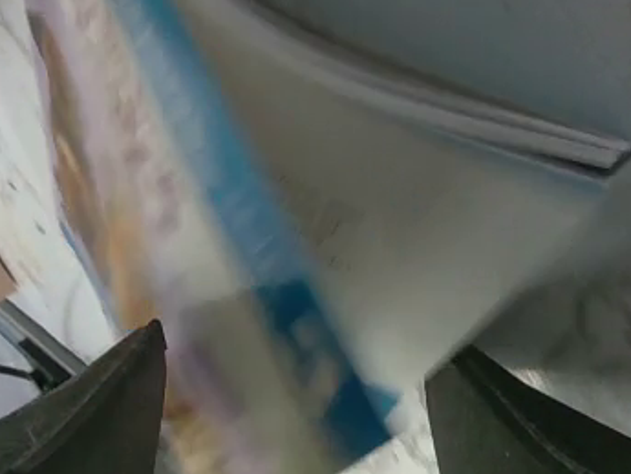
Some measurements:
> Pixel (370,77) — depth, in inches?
roughly 4.5 inches
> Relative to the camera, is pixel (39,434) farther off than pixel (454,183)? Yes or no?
no
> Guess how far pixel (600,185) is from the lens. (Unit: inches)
roughly 3.8 inches
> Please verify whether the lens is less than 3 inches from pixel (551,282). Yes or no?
no
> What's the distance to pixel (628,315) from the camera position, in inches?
roughly 4.2 inches
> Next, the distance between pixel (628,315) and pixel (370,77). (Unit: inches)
roughly 2.1 inches
